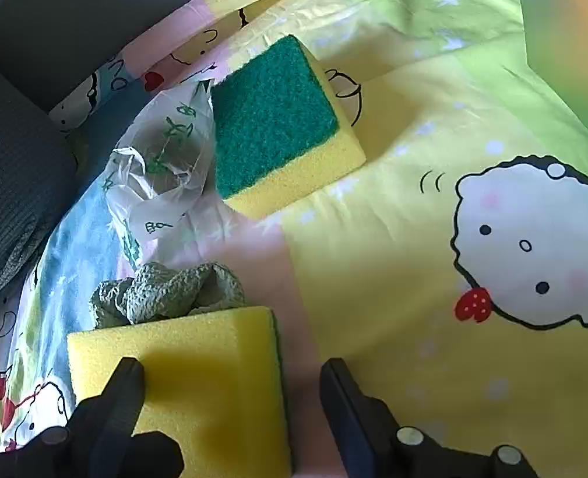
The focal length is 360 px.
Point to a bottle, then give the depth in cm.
This photo doesn't show any bottle.

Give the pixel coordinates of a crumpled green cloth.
[168, 292]

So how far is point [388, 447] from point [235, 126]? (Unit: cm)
Close to 15.1 cm.

